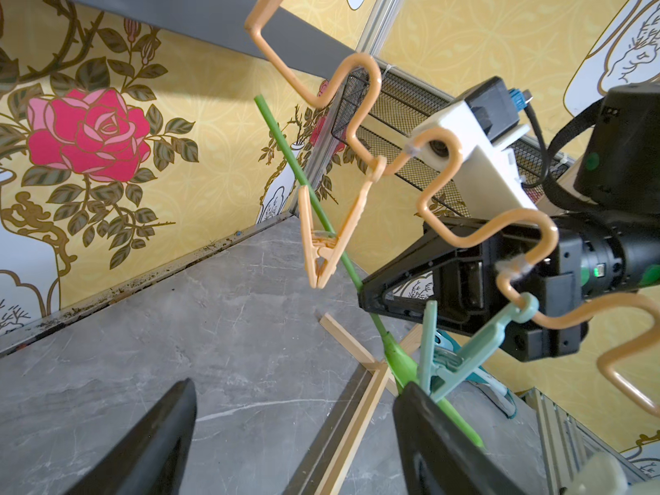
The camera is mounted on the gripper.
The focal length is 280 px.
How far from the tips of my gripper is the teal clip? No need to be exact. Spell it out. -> Ninety-one millimetres.
